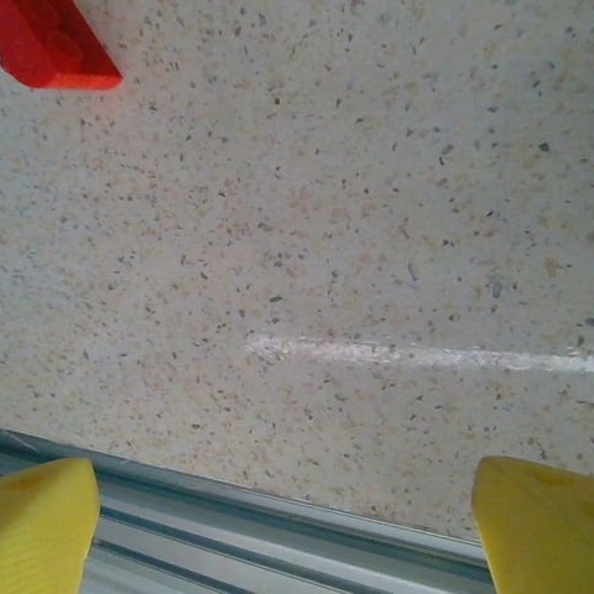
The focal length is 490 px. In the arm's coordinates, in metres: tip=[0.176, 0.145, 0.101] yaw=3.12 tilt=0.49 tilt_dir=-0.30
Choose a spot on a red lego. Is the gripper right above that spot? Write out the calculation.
Red lego: pixel (45, 42)
Spot straight below the gripper: (402, 324)
Error right in the picture ≈ -0.123 m
Error up in the picture ≈ 0.095 m
Picture right, in the arm's axes = (cos(yaw), sin(yaw)) = (cos(3.12), sin(3.12)) = (-1.000, 0.022)
Picture up, in the arm's axes = (-sin(yaw), cos(yaw)) = (-0.022, -1.000)
Move = error right × picture right + error up × picture up = -0.123 × (-1.000, 0.022) + 0.095 × (-0.022, -1.000) = (0.121, -0.098) m
Target = tip + move = (0.176, 0.145) + (0.121, -0.098) = (0.297, 0.047) m
Distance to move = √(0.121² + (-0.098)²) = 0.156 m
Lined up (within 0.02 m)? 0.156 ≥ 0.02, so no
